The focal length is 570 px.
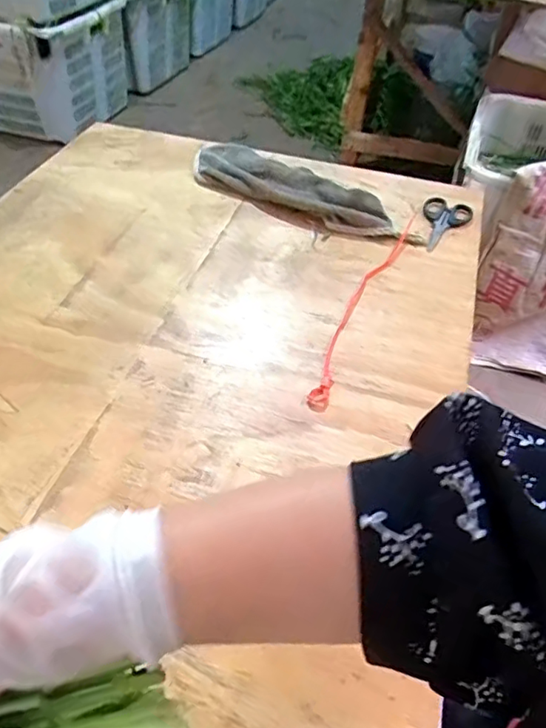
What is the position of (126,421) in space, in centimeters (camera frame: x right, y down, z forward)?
(-12.8, 5.0, 49.8)

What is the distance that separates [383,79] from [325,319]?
1.94 m

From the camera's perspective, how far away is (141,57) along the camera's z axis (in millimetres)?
2177

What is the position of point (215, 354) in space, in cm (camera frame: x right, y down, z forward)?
(-5.6, -1.0, 55.7)

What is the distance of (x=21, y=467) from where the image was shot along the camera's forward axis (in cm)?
46.2

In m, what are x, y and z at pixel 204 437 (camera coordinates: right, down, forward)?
(-0.059, 0.063, 0.490)

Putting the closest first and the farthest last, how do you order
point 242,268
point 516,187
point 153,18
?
point 242,268 < point 516,187 < point 153,18

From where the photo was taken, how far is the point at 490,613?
20.2 cm

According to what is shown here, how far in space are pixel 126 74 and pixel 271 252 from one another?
1.80m

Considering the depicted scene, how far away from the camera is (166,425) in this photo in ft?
1.62

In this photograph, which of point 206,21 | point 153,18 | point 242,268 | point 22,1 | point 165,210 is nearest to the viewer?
point 242,268

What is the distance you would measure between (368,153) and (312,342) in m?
1.44

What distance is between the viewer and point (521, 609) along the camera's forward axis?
0.650 feet

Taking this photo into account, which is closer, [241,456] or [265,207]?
[241,456]

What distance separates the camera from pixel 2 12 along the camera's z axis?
1.70 meters

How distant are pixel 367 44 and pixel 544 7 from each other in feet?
1.45

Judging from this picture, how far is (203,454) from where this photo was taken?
47.8cm

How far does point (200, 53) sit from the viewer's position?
259.7 centimetres

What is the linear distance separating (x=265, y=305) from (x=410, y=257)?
201 millimetres

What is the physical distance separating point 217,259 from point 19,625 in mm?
527

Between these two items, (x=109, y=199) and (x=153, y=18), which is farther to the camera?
(x=153, y=18)

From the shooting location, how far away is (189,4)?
2.33 meters

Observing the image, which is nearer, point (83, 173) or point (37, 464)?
point (37, 464)
